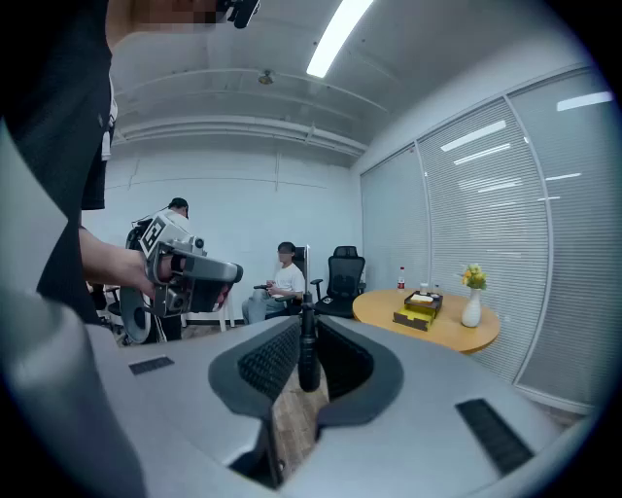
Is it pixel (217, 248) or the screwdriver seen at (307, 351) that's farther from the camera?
Pixel (217, 248).
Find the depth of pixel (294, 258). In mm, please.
1826 millimetres, roughly.
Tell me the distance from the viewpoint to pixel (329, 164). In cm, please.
Somewhere near 244.9 centimetres.
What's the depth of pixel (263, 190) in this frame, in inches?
Its depth is about 81.4 inches.
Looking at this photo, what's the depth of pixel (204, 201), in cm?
Around 178.9 centimetres.
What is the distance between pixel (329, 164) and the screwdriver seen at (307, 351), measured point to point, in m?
I get 2.819 metres.
